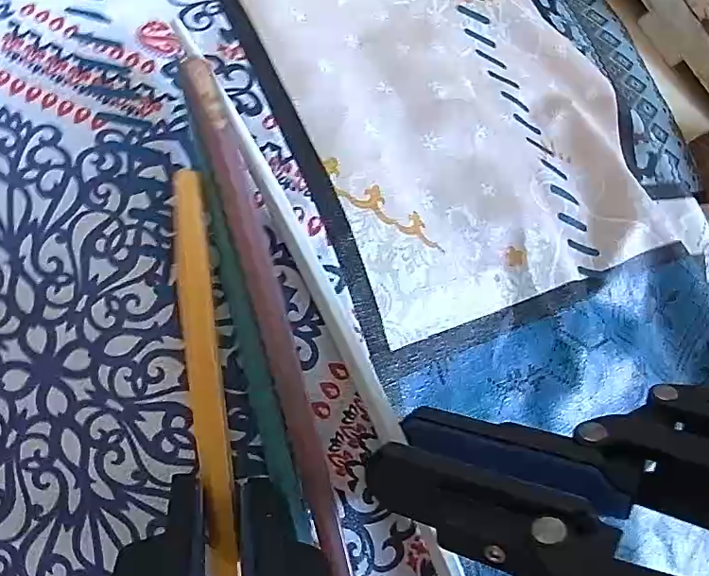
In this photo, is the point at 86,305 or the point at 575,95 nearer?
the point at 86,305

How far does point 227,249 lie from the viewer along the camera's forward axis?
0.131 metres

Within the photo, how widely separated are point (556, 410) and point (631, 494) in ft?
0.203

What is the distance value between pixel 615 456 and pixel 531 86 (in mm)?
150

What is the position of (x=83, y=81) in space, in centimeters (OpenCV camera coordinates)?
(-6.8, -5.6, 13.4)

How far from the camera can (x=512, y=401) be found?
6.49 inches

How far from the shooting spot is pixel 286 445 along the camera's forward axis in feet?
0.399

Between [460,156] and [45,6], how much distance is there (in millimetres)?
133

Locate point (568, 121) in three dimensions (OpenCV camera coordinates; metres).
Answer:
(0.089, -0.067, 0.219)

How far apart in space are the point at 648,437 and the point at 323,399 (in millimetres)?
78

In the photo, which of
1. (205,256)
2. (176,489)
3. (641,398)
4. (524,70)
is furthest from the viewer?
(524,70)

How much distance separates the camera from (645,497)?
0.388 feet

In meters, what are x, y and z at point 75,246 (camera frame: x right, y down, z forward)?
(-0.062, -0.010, 0.120)

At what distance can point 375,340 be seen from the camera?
0.480 feet

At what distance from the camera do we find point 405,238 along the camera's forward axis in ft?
0.523

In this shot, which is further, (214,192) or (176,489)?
(214,192)

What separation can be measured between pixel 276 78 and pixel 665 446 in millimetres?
137

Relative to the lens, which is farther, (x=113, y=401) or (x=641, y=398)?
(x=641, y=398)

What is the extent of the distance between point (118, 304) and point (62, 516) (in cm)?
4.8

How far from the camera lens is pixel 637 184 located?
22.2cm

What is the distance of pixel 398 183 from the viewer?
0.165m

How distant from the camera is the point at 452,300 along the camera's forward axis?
0.163 metres

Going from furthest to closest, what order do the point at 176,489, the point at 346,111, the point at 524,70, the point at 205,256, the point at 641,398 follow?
the point at 524,70 > the point at 641,398 > the point at 346,111 > the point at 205,256 > the point at 176,489
